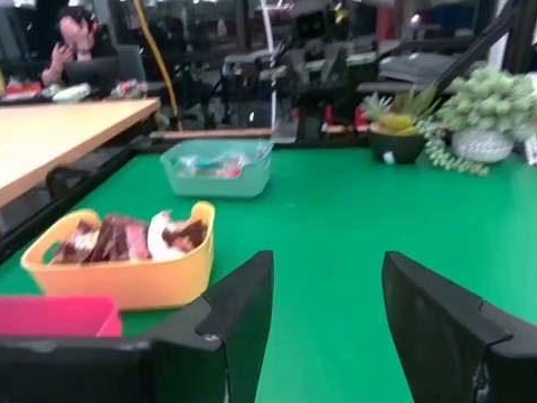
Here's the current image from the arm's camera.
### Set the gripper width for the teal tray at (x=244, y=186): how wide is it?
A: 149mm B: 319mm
A

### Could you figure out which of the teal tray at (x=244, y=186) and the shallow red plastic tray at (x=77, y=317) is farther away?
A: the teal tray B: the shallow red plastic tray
A

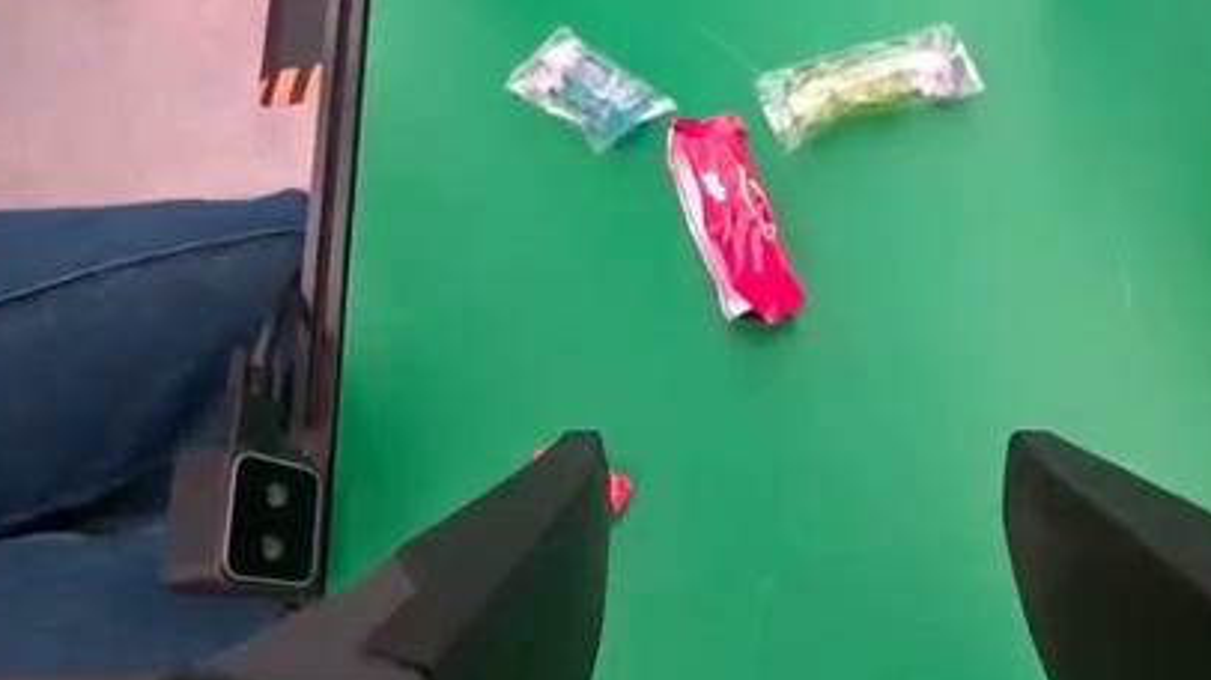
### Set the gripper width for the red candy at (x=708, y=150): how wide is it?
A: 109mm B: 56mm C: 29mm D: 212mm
C

